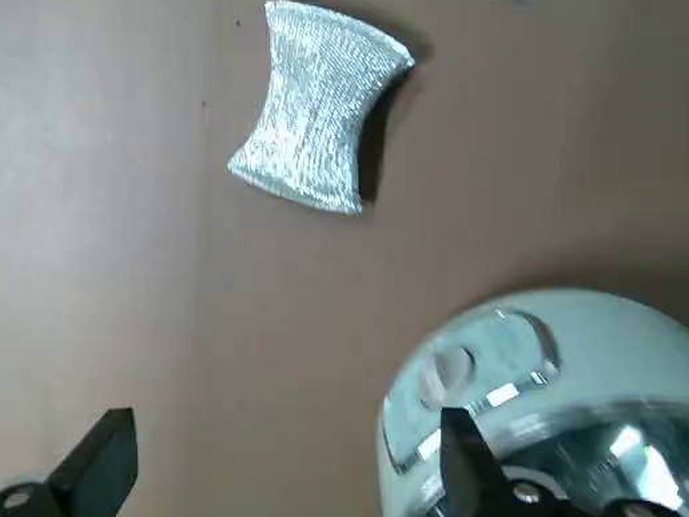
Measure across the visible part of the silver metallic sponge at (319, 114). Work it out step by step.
Real size ≈ 12.2 cm
Edges: (296, 202), (346, 13)
Apparent size = √((346 − 296)² + (202 − 13)²) = 196 px
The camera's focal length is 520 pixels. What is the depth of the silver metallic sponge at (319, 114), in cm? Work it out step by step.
Distance = focal length × real size ÷ apparent size = 520 × 12.2 ÷ 196 = 32.4 cm
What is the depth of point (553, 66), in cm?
32.0
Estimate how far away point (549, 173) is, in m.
0.343
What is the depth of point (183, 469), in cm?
45.7
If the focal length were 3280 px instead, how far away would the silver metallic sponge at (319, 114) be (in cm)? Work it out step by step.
Distance = focal length × real size ÷ apparent size = 3280 × 12.2 ÷ 196 = 204.2 cm
